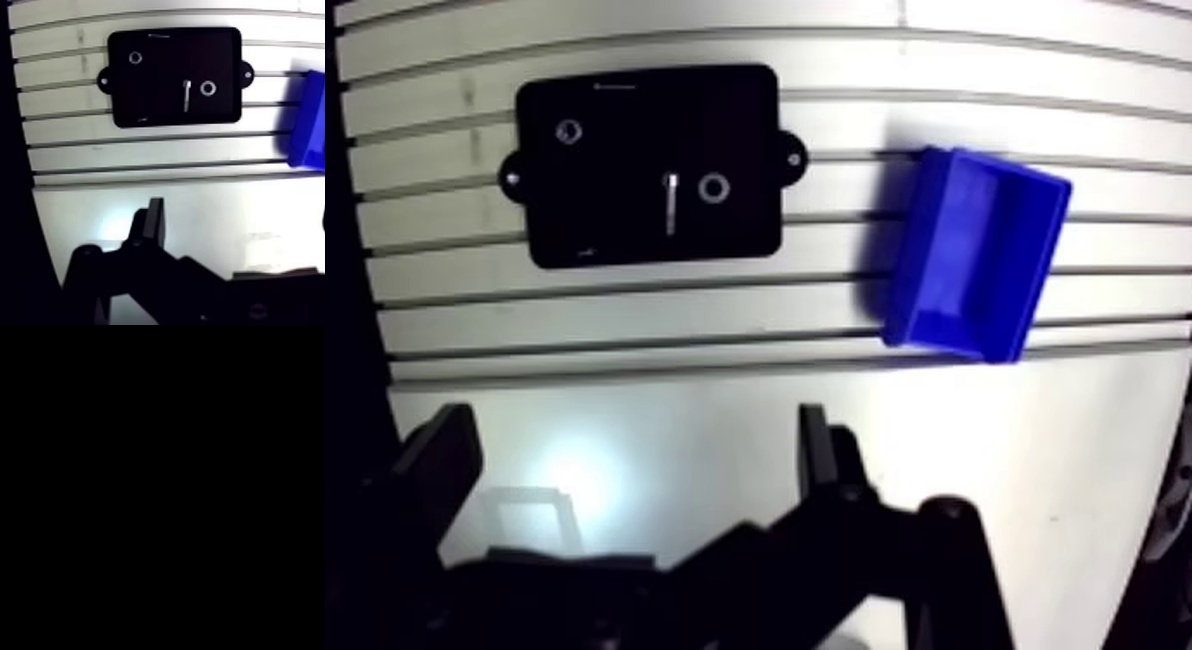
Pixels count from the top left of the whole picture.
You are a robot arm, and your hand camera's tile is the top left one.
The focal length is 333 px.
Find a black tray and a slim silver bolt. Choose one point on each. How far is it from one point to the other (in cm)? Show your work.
Black tray: at (172, 52), depth ≈ 48.1 cm
Slim silver bolt: at (186, 94), depth ≈ 50.1 cm
Difference in the image plane ≈ 6.6 cm
Depth difference = 50.1 - 48.1 = 2.0 cm
Total distance = sqrt(difference in the image plane^2 + depth difference^2) = sqrt(6.6^2 + 2.0^2) = 6.9 cm
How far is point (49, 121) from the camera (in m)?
0.52
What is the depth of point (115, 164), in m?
0.55
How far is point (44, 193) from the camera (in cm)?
55.1
